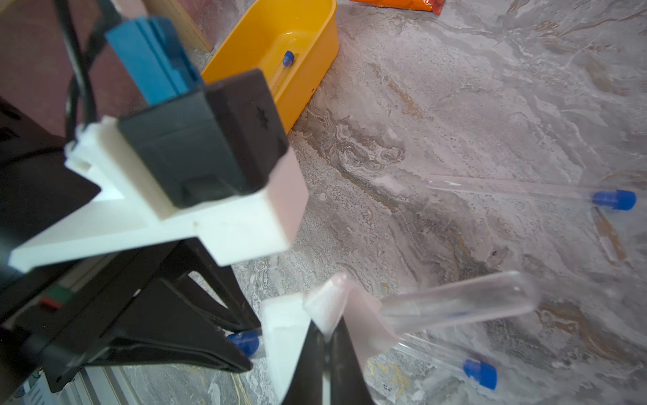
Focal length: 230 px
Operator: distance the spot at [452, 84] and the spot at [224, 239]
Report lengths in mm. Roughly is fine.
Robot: 329 mm.
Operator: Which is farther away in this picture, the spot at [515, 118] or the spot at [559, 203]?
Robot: The spot at [515, 118].
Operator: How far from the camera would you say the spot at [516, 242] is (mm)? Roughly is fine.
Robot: 212 mm.
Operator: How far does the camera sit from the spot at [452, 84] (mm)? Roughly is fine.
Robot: 288 mm.
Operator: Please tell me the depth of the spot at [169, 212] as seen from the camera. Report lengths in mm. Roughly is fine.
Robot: 63 mm.
